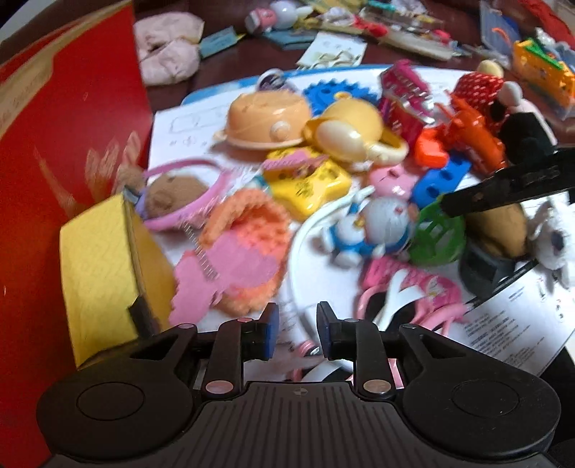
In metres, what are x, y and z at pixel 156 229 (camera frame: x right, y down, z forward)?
(-0.107, -0.012, 0.183)

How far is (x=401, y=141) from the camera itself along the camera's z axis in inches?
11.00

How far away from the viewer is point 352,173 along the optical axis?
0.936ft

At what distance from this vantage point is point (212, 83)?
19.57 inches

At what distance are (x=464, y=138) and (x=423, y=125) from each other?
2.23 inches

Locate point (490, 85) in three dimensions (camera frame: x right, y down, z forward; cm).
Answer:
(26.1, -21.8, 24.7)

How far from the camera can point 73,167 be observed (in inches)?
5.50

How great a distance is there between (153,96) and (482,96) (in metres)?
0.607

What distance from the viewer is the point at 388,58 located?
55.8 centimetres

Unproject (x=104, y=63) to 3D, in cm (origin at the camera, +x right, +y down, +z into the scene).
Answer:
(-17.9, -16.8, 15.5)

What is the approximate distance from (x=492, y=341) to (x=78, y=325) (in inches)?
12.55

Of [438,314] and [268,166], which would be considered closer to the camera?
[438,314]

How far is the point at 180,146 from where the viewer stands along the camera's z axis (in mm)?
312

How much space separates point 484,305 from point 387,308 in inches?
4.85

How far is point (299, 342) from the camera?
205 millimetres

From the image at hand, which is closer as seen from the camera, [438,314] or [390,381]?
[390,381]

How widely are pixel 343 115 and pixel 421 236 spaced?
14.6cm

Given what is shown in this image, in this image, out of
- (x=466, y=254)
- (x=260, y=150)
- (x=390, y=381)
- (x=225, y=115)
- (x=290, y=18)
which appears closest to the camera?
(x=390, y=381)

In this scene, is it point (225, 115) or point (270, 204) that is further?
point (225, 115)

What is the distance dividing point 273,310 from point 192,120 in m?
0.334

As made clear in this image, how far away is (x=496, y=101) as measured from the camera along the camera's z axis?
24.6 cm

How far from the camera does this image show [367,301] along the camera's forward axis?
0.212m

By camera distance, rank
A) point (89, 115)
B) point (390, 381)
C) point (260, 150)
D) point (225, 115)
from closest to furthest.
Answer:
point (390, 381) → point (89, 115) → point (260, 150) → point (225, 115)
